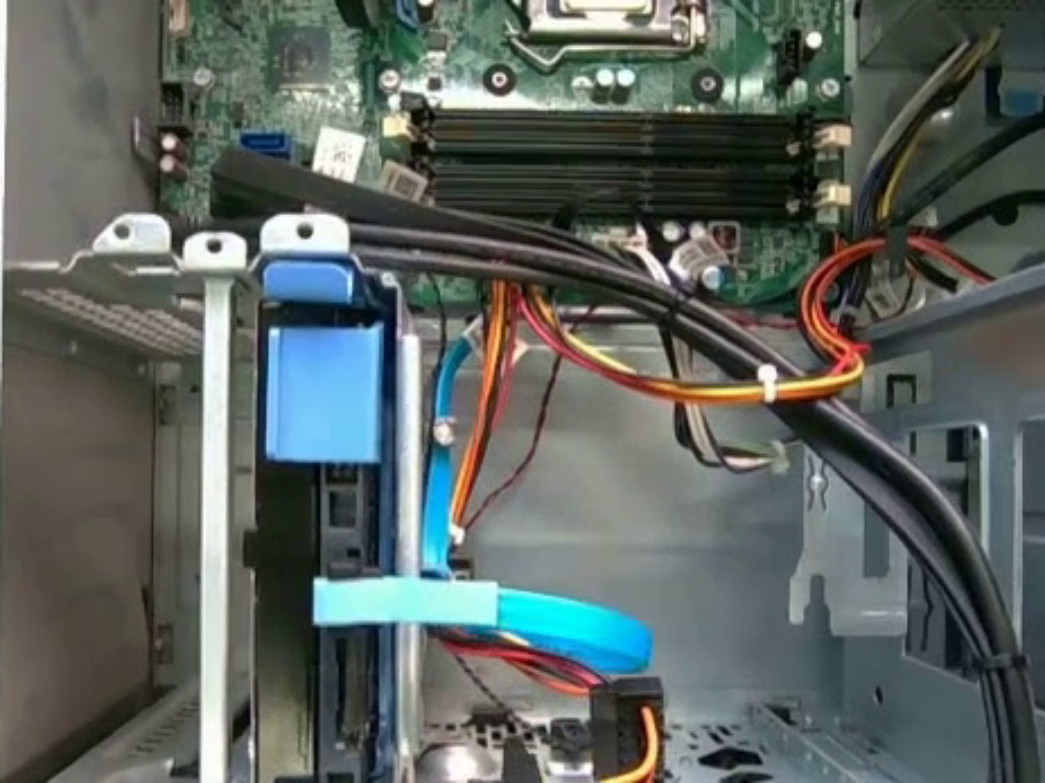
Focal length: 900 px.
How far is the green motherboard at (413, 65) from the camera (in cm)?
32.6
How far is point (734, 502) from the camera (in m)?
0.337
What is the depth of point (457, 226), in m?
0.251
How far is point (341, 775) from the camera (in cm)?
18.0
